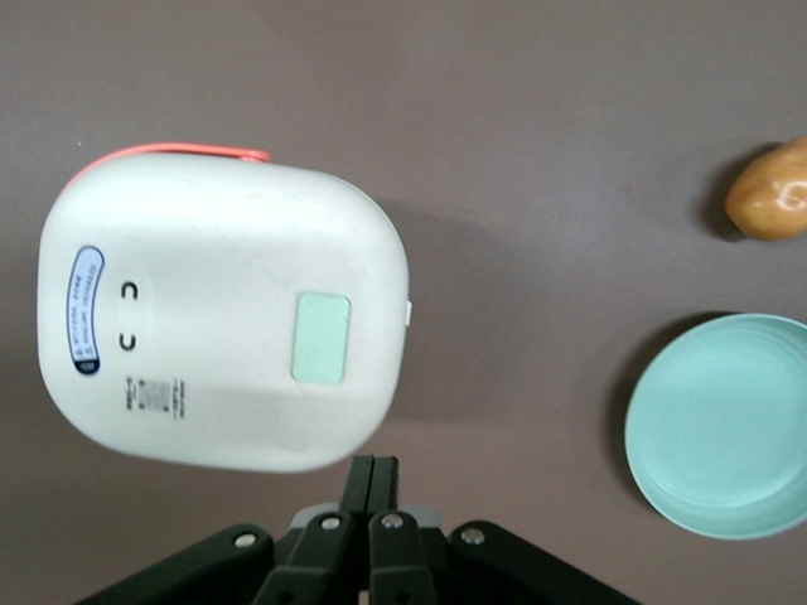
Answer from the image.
If you extend the line from the pale green button at pixel <323, 314> through the potato beyond the potato, does it keep heading right or left horizontally?
Right.
Is it true that the potato is anywhere but the right half of the image?
No.
Where should a robot be, left or right of the mint-green plate at pixel <715, 427>, to push it away from the side edge of the picture it's nearest?
Right.
If a cord tied at the lens exactly reached the pale green button at pixel <323, 314>, would it be too short for the potato?
Yes.
In pixel coordinates with the origin at the top-left and y increasing downward, which has the larger y value: the potato or the pale green button at pixel <323, 314>?
The pale green button.
If this photo were rotated 180 degrees, which would then sit nearer the bottom edge, the pale green button at pixel <323, 314> or the potato?
The potato.
